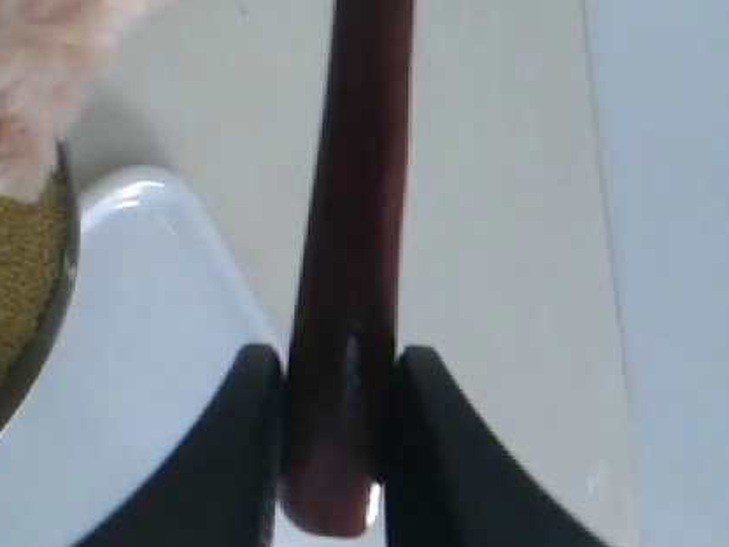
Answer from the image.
(1) Is pixel (x=479, y=100) or is the wooden spoon seen at (x=363, y=153) the farther one from the camera?
Solution: pixel (x=479, y=100)
(2) does pixel (x=249, y=137) exceed 700 millimetres in distance from the camera
Solution: no
(3) Tell me the distance from the viewpoint to pixel (x=340, y=342). [mm]
Solution: approx. 104 millimetres
(4) What's the depth of pixel (x=291, y=158) in this frame, in mm?
Solution: approx. 372 millimetres
(5) What distance is pixel (x=615, y=141) from the camera at, in mm?
Solution: approx. 569 millimetres
(6) Please compute the straight-line distance between pixel (x=354, y=461) and the wooden spoon seen at (x=363, y=153). [mm]
Solution: approx. 37 millimetres
(7) Could you estimate how far pixel (x=84, y=546) is from the camera, in mm?
Solution: approx. 75 millimetres
